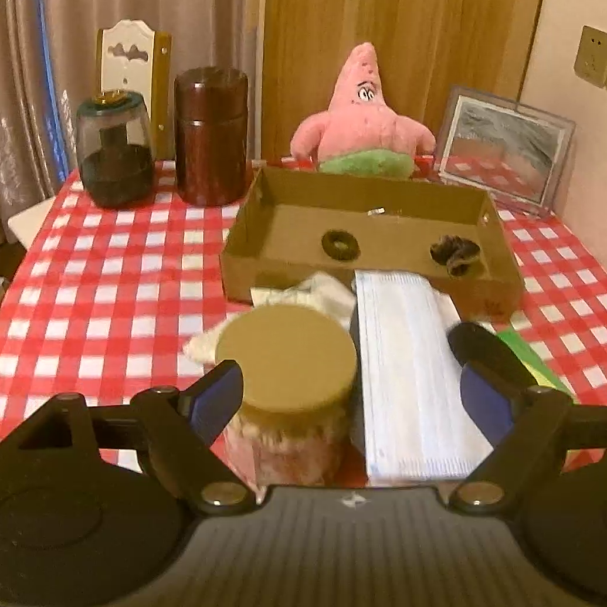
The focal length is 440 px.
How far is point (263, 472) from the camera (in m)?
0.289
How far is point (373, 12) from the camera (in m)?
0.642
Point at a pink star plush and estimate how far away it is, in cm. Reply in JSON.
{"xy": [360, 116], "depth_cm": 62.7}
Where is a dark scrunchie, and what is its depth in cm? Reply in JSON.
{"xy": [454, 254], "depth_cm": 53.7}
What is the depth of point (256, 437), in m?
0.262
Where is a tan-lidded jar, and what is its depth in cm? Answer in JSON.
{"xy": [286, 369], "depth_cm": 26.4}
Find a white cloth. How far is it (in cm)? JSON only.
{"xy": [322, 292], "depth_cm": 39.1}
